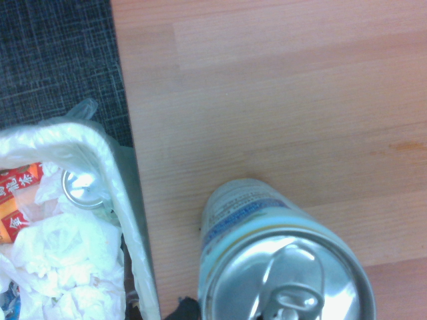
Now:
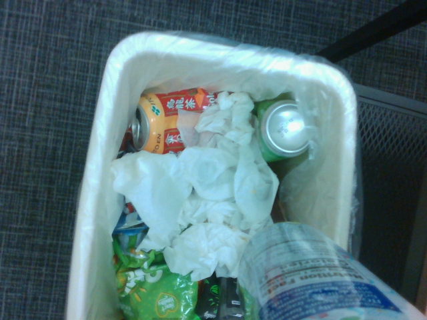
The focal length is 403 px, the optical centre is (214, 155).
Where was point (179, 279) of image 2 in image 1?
out of view
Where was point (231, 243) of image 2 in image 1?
[97, 300]
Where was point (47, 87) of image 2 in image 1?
out of view
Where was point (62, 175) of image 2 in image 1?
hidden
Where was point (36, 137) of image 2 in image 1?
out of view
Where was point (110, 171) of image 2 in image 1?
out of view
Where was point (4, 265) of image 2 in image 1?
out of view
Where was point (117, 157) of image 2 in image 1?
out of view
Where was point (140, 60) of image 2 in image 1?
out of view
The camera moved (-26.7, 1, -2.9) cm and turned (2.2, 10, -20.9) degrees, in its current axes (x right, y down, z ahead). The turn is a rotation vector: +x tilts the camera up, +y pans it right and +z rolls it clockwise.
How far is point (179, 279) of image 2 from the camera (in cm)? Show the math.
Match in image 1: out of view, so can't triangulate
Depth: about 42.0 cm
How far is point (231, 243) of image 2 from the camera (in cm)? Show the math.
Match in image 1: (97, 300)
Lens distortion: small
Without the rotation = (97, 300) rotated by (-2.2, -10, 20.9) degrees = (-38, 260)
Disparity in x = -38 - 231 = -269 px
Pixels from centre = -38 - 214 = -252 px
Depth = (focal length * move right - pixels from centre * move ahead) / disparity = (403 * (-26.7) - (-252) * (-2.9)) / (-269) = (-10760.1 - 730.8) / (-269) = -11490.9 / (-269) = 42.7 cm
